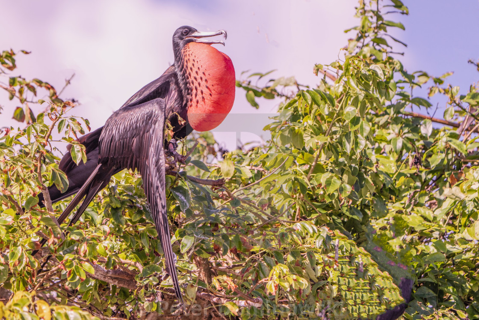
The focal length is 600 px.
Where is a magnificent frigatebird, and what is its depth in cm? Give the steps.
Position in the image: (145, 129)
Endpoints: (34, 252), (226, 33)
Size in pixels = sqrt((226 - 34)^2 + (252 - 33)^2) = 291 px
True size ≈ 89.0 cm
Depth = focal length * true size / size in pixels = 600 * 89.0 / 291 = 183.5 cm
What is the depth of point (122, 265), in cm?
188.3
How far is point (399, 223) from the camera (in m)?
2.29
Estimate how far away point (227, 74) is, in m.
1.84
